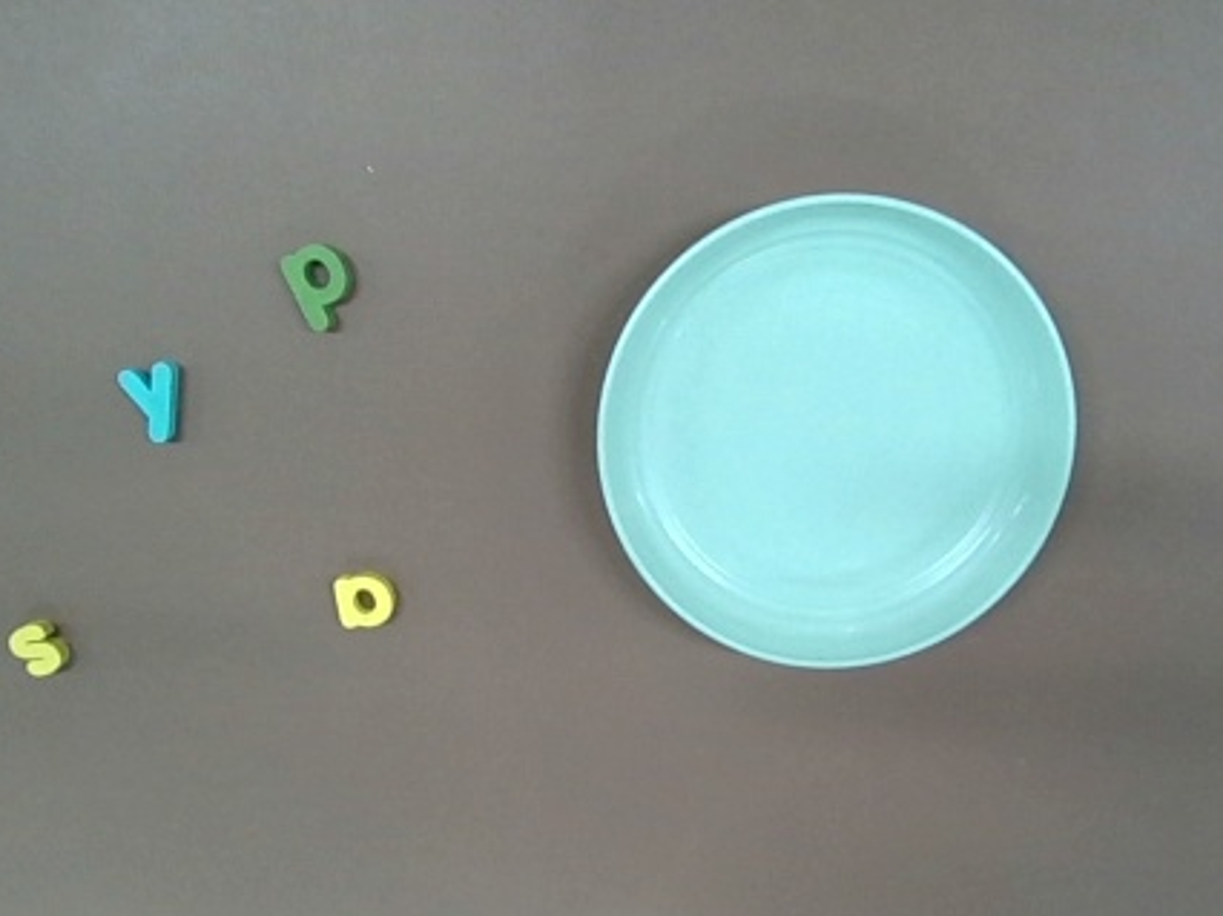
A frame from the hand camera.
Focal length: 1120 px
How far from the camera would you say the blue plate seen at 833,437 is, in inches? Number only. 18.9
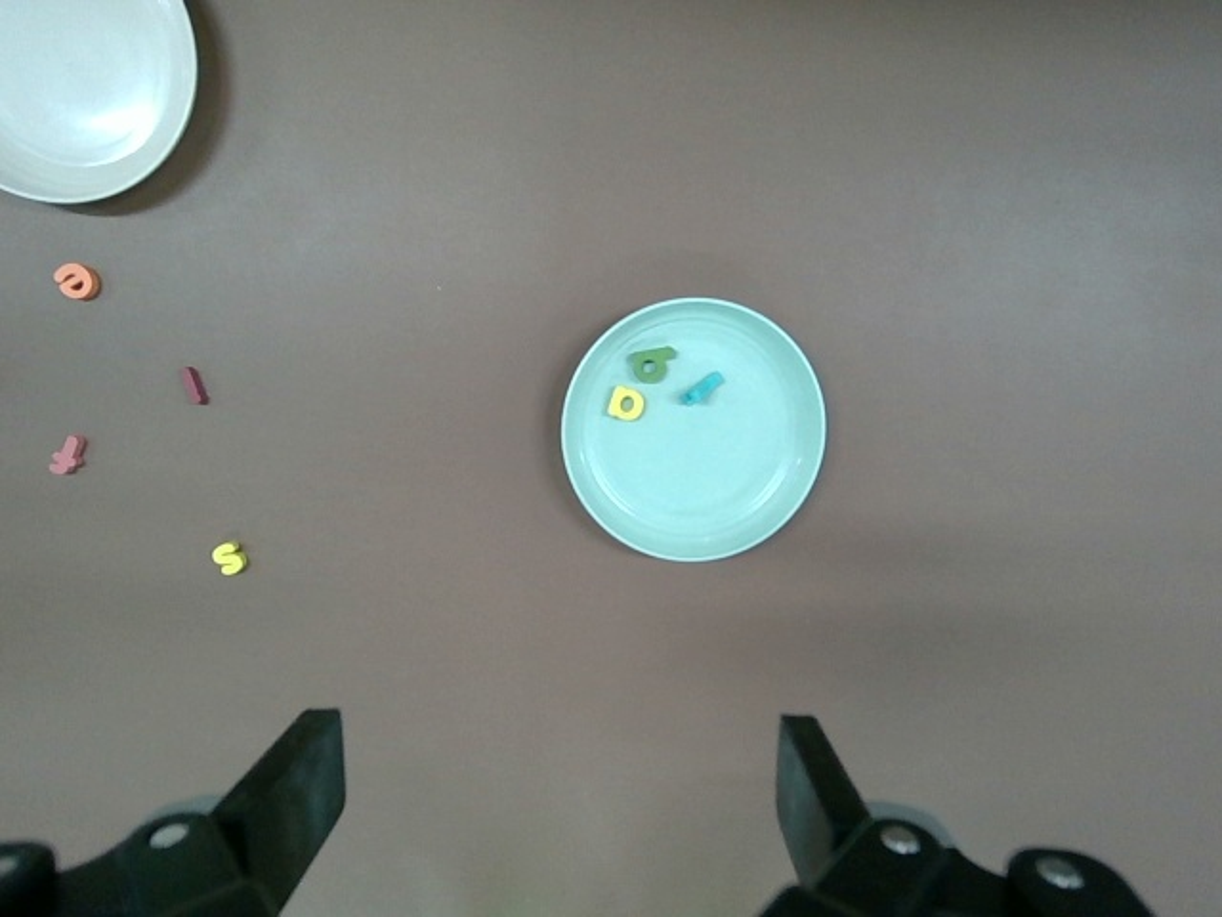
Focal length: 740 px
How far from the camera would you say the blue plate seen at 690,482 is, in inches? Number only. 22.8
